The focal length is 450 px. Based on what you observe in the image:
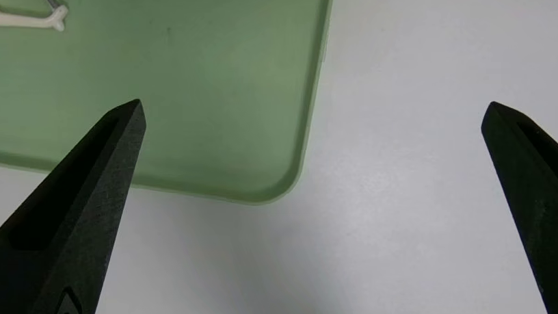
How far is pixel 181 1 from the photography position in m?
0.307

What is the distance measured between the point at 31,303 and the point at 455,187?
0.328m

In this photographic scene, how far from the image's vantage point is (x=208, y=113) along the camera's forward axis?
1.067 feet

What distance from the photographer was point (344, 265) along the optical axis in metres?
0.358

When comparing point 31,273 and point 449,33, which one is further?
point 449,33

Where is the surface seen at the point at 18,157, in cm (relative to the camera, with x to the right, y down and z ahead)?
(-19.4, 0.0, 32.8)

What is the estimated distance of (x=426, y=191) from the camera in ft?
1.135

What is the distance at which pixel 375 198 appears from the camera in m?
0.346

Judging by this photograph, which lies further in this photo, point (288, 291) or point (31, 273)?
point (288, 291)

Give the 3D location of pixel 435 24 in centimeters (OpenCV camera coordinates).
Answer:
(11.3, -9.6, 31.8)

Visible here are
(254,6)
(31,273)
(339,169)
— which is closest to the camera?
(31,273)

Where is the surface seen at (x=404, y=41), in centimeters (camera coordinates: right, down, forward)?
(9.1, -8.4, 32.0)

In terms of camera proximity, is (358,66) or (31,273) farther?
(358,66)

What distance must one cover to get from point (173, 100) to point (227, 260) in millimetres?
132

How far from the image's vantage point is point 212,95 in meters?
0.322

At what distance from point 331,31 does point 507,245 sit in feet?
0.724

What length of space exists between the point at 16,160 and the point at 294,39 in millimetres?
225

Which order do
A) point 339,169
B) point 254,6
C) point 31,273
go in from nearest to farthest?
point 31,273, point 254,6, point 339,169

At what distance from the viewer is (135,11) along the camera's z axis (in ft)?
1.007

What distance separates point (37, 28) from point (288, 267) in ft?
0.843

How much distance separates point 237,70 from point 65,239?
253mm

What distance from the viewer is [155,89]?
0.320 meters

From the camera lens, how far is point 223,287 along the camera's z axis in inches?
14.15
